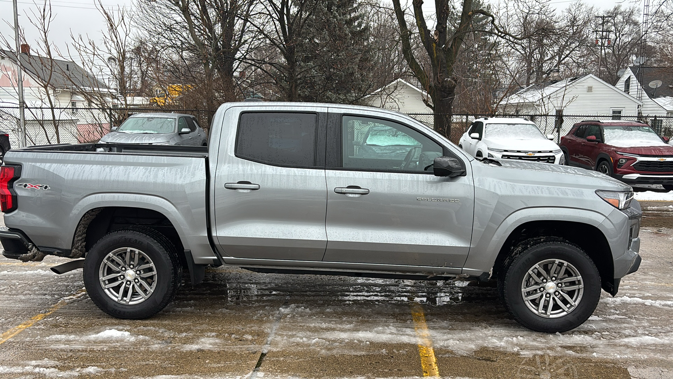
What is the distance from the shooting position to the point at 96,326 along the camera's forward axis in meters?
4.26

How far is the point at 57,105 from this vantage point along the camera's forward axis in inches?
1580

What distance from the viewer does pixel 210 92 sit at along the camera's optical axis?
60.7 feet

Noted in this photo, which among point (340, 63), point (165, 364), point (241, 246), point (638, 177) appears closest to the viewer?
point (165, 364)

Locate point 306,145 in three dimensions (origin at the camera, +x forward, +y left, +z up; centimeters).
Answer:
(426, 26, 38)

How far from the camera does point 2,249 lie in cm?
693

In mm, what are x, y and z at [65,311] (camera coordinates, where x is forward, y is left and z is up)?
(4633, 2547, -1146)

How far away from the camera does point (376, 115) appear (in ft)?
14.1

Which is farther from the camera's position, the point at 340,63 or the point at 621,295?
the point at 340,63

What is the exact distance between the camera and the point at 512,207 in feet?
13.3

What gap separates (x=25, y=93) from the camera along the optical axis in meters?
40.9

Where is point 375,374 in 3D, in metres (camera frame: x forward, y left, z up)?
(3.47, -0.27, -1.30)

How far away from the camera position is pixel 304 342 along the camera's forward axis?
3.96 metres

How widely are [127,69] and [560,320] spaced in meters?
18.4

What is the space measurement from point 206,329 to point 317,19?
62.9 ft

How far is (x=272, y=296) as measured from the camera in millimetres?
5051

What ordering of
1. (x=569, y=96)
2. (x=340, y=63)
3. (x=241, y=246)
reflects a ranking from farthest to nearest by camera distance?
(x=569, y=96) → (x=340, y=63) → (x=241, y=246)

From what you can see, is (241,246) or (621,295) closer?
(241,246)

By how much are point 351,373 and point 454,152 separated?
1.96 metres

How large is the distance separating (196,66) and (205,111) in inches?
69.2

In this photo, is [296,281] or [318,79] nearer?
[296,281]

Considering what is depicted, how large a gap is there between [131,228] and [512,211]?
3317 mm

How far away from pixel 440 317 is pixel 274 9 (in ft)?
54.8
